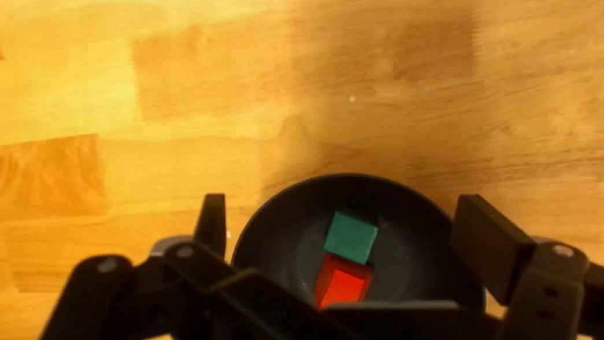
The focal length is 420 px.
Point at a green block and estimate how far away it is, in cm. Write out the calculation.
Location: (352, 233)
Edge pixels: (329, 230), (372, 246)
Span in pixels = √((372 − 329)² + (246 − 230)²) = 46 px
Actual span ≈ 3.4 cm
Depth = focal length × actual span ÷ span in pixels = 420 × 3.4 ÷ 46 = 31.0 cm
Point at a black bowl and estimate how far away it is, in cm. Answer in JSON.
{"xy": [421, 273], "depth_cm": 33.1}
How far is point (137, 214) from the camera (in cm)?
40.1
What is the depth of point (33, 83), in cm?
40.4
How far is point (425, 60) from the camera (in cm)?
31.5
